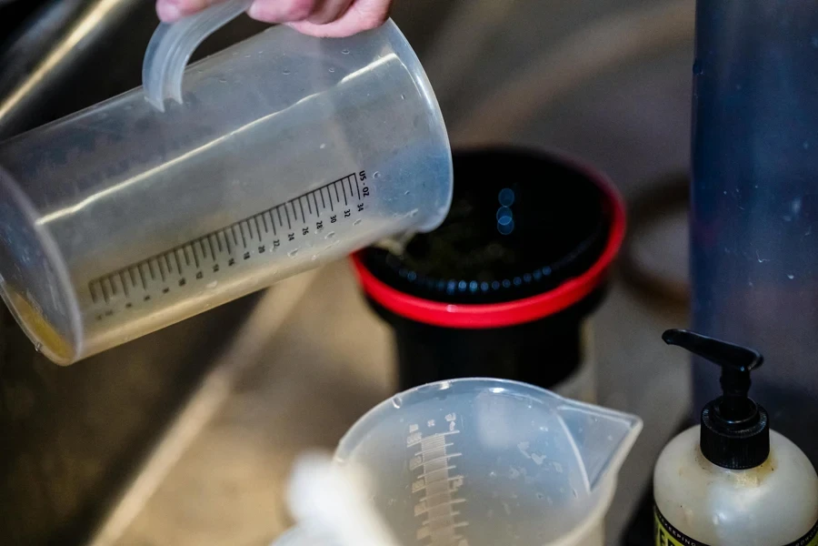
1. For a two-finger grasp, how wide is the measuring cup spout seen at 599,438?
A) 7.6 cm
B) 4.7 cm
B
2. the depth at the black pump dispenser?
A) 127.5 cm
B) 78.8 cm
B
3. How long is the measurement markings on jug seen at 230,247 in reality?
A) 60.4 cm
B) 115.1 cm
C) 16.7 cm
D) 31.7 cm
C
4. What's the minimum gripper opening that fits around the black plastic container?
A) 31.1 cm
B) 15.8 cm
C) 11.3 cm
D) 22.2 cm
B
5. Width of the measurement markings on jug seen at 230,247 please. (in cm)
2.3 cm
